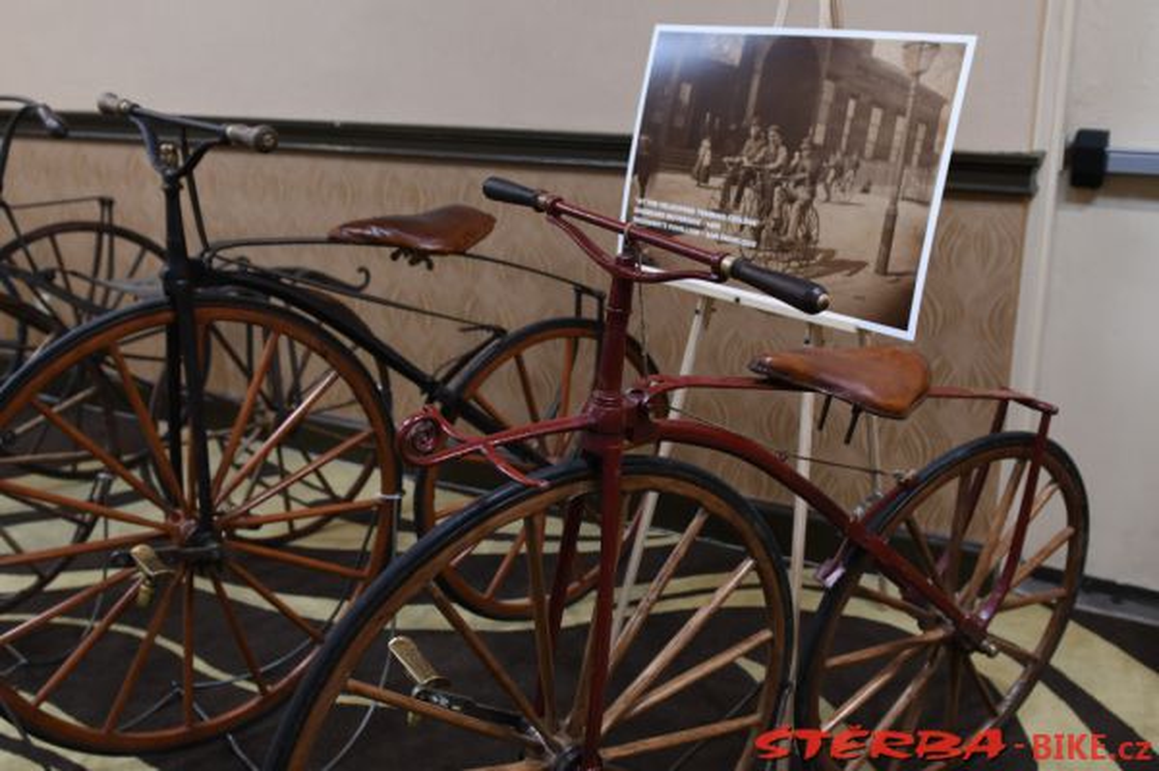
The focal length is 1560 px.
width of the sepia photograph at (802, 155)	0.53 meters
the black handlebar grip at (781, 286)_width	0.03 meters
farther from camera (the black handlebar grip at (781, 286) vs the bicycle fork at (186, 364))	The bicycle fork
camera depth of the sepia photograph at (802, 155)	2.64 meters
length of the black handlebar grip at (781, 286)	0.14 meters
